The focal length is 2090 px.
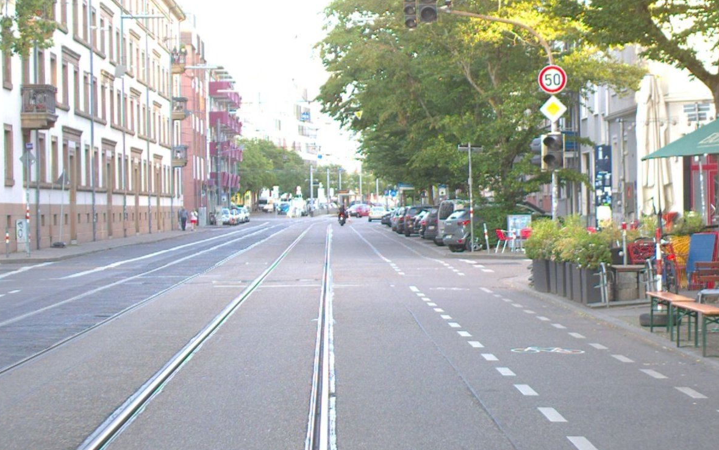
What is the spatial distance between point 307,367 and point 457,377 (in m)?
1.69

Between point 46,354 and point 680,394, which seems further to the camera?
point 46,354

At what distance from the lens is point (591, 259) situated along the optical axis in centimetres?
3534

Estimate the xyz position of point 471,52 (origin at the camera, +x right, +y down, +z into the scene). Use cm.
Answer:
(361, -552, 6750)

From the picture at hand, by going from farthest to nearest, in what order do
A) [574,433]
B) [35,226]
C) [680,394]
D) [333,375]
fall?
1. [35,226]
2. [333,375]
3. [680,394]
4. [574,433]

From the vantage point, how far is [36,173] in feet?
235

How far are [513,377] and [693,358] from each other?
3266mm

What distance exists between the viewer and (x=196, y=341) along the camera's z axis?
24.2 metres

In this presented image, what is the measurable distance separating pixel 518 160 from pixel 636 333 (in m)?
41.5

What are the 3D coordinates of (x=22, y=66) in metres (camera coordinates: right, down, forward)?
(-11.09, -5.17, 68.83)

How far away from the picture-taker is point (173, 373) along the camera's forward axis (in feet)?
63.7

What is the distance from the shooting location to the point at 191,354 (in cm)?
2197

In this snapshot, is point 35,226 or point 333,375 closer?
point 333,375

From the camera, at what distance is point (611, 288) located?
32065 mm

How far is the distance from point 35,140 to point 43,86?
2.31 metres

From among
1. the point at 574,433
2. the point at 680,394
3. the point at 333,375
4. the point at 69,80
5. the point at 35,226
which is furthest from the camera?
the point at 69,80

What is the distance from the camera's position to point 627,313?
29757 mm

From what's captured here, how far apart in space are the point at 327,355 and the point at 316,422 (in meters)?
6.69

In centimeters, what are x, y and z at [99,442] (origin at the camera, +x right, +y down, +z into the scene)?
(-171, 143, 1378)

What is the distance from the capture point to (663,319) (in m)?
26.8

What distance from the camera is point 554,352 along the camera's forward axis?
2224 centimetres

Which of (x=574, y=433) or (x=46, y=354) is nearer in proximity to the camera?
(x=574, y=433)

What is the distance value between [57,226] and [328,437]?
206ft
